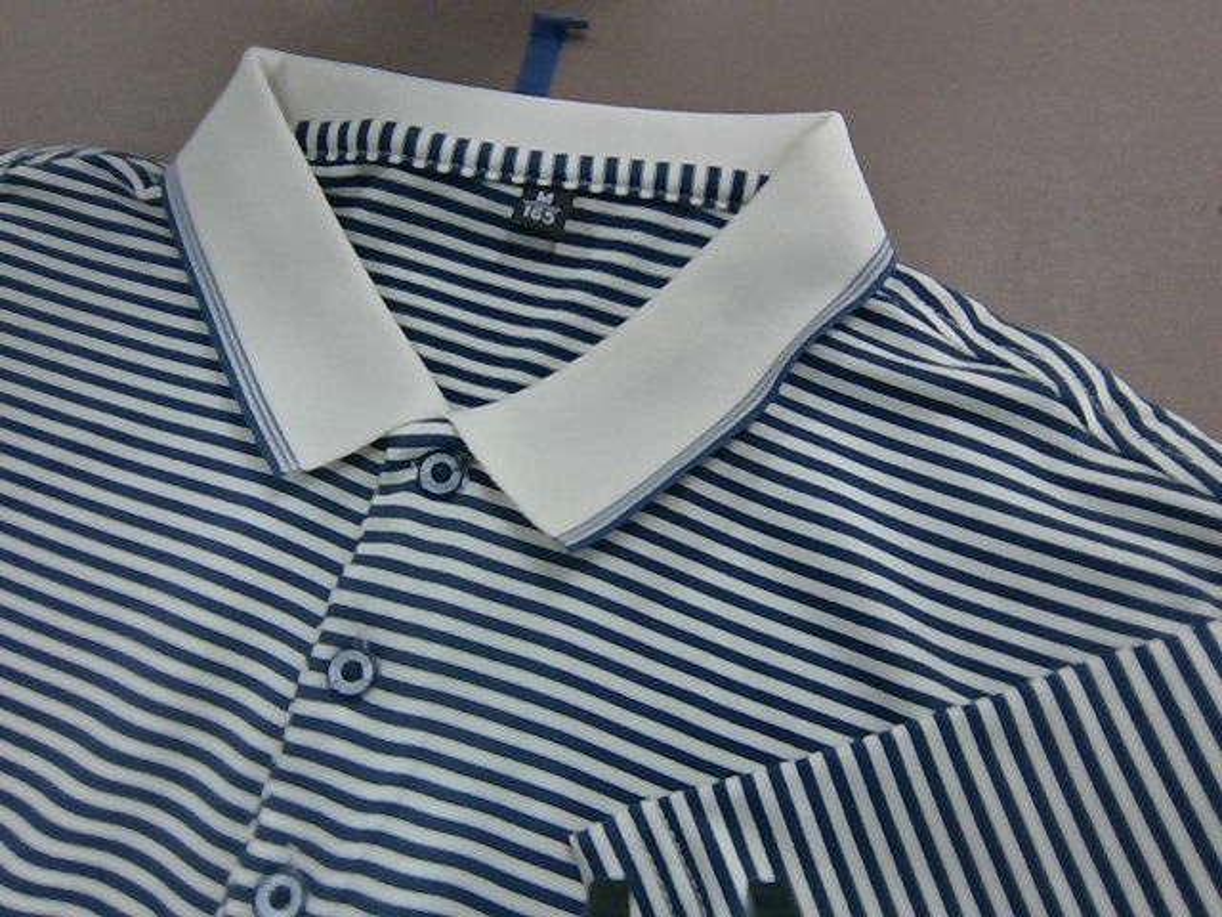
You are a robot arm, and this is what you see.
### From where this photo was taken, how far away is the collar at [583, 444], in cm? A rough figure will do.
21 cm.

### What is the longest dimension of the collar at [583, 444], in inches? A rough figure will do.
6 in.

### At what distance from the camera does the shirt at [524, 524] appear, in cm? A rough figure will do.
21 cm.

